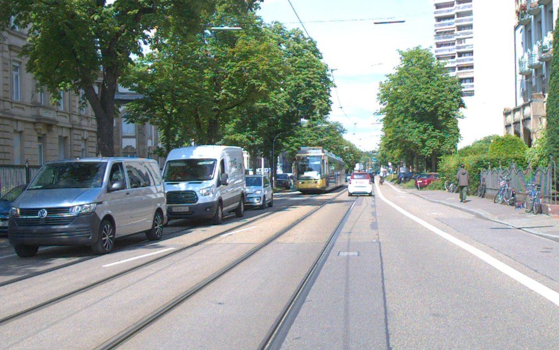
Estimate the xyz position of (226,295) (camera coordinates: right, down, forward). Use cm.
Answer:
(-66, 145, 919)

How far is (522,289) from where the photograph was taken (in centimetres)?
919

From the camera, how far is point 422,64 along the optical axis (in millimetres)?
73621

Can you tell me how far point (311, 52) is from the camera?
258 ft

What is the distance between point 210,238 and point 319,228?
346cm

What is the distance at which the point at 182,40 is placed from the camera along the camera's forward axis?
36.8 m

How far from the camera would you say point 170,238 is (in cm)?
1790

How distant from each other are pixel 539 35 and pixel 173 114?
25832mm

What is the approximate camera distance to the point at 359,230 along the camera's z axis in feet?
61.1

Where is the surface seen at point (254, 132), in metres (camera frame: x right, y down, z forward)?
(-2.15, -3.49, 62.94)

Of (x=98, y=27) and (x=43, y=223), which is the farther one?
(x=98, y=27)

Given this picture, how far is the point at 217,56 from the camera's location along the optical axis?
1685 inches

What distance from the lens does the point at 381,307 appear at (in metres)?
8.18

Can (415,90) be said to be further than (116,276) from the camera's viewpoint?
Yes

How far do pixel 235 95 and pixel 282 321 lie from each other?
120 feet

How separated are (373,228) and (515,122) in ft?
101

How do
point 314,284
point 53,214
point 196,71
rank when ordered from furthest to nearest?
point 196,71, point 53,214, point 314,284

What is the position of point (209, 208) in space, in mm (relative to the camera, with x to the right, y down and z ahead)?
(-2119, 978, 21990)

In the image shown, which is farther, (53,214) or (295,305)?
(53,214)

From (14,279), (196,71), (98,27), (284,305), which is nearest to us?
(284,305)

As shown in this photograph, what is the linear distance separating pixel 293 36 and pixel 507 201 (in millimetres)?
50241

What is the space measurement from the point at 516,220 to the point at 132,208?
37.7 feet

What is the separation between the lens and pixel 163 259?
1346cm
